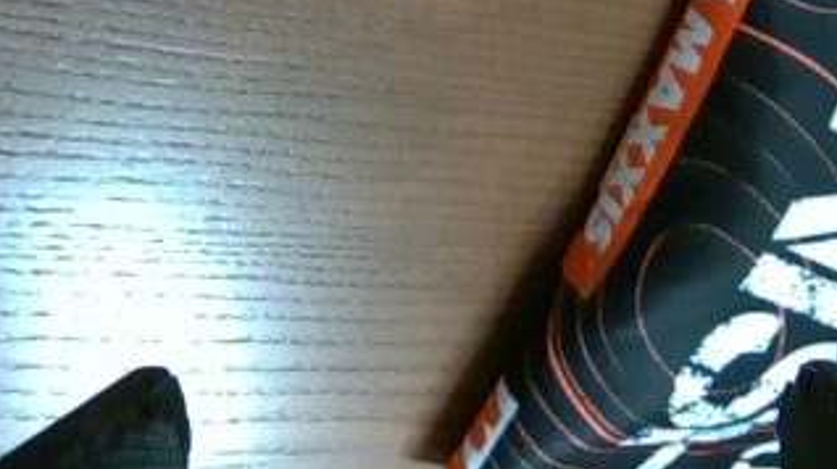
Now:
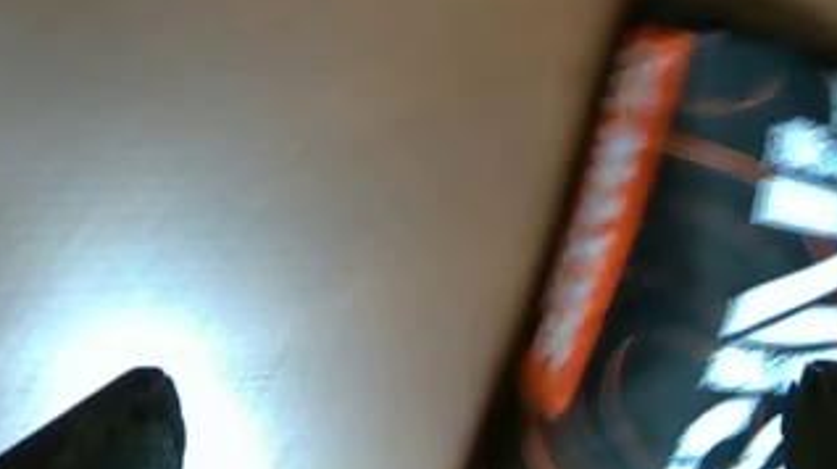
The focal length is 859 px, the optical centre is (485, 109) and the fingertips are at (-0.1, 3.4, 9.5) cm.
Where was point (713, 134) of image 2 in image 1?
[789, 33]
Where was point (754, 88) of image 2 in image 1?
out of view
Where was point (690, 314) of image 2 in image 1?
[742, 213]
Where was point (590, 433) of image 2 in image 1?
[606, 334]
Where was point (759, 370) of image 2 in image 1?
[795, 287]
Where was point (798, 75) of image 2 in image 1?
out of view
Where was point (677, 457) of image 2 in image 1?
[693, 363]
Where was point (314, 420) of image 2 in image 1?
[342, 293]
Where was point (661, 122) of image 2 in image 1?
[736, 9]
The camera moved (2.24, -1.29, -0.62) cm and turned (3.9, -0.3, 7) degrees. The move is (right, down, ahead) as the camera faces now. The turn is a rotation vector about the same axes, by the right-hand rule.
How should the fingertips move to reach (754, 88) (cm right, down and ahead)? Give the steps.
In image 1: out of view, so can't triangulate
Estimated depth ≈ 22.0 cm
Right of the camera = (x − centre x) × depth ÷ focal length = (754 − 485) × 22.0 ÷ 859 = 6.9 cm
Down from the camera = (y − centre y) × depth ÷ focal length = (88 − 109) × 22.0 ÷ 859 = -0.5 cm
Offset = (right, down, depth) − fingertips = (6.9, -0.5, 22.0) − (-0.1, 3.4, 9.5) = (7.0, -3.9, 12.5) cm
Between the fingers? no
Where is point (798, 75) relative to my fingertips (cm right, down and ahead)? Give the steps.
In image 1: out of view, so can't triangulate
Estimated depth ≈ 22.7 cm
Right of the camera = (x − centre x) × depth ÷ focal length = (798 − 485) × 22.7 ÷ 859 = 8.3 cm
Down from the camera = (y − centre y) × depth ÷ focal length = (75 − 109) × 22.7 ÷ 859 = -0.9 cm
Offset = (right, down, depth) − fingertips = (8.3, -0.9, 22.7) − (-0.1, 3.4, 9.5) = (8.4, -4.3, 13.2) cm
Between the fingers? no
